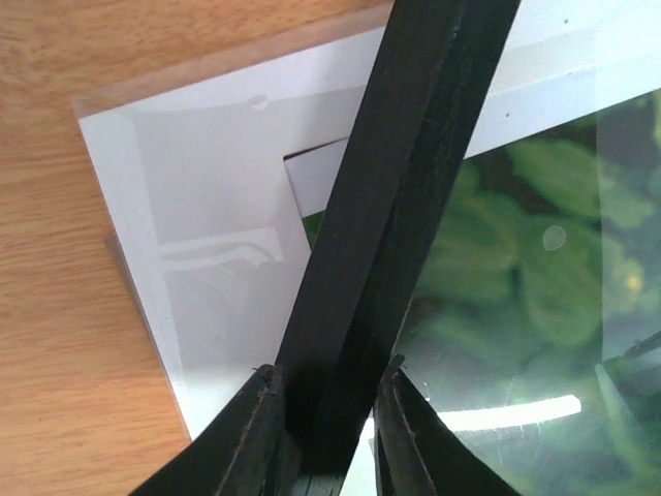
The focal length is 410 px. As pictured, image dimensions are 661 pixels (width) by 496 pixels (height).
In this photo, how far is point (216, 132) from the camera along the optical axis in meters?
0.110

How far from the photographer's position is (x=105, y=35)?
0.107 metres

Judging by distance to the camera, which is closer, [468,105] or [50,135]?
[468,105]

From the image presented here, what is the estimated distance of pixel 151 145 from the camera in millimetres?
111

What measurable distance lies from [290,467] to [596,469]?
0.099 m

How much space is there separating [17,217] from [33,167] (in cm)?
1.5

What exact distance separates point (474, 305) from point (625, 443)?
65mm

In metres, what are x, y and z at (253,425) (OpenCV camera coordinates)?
(-0.012, 0.029, 0.065)

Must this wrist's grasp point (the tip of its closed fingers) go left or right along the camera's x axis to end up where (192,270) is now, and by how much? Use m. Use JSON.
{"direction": "left", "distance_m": 0.039}

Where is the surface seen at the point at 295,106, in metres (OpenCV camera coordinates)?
(-0.009, -0.038, 0.110)

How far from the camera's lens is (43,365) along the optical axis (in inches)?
4.63

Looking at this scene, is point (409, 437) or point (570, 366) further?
point (570, 366)

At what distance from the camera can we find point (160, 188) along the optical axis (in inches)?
4.41

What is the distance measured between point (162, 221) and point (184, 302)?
2.4cm

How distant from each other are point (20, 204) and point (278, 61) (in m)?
0.082

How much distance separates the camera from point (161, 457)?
12.1 centimetres

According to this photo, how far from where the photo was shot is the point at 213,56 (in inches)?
4.27

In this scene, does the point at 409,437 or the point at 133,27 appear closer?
the point at 409,437

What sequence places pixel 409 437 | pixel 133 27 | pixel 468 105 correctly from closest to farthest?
pixel 409 437 → pixel 468 105 → pixel 133 27

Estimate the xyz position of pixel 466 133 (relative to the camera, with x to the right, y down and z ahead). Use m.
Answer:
(0.029, -0.023, 0.084)

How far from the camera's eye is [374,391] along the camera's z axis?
88 millimetres

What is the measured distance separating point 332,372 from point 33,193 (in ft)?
0.317

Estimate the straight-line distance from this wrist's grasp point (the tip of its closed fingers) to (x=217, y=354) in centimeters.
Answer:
4.0

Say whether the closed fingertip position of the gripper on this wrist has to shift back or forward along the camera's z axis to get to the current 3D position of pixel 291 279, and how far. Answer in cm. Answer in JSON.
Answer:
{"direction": "forward", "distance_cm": 2.0}

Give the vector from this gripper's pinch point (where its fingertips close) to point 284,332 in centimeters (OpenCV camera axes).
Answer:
(-1.3, -0.9, 2.2)

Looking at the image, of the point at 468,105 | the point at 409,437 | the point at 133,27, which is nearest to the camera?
the point at 409,437

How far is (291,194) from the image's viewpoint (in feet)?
0.369
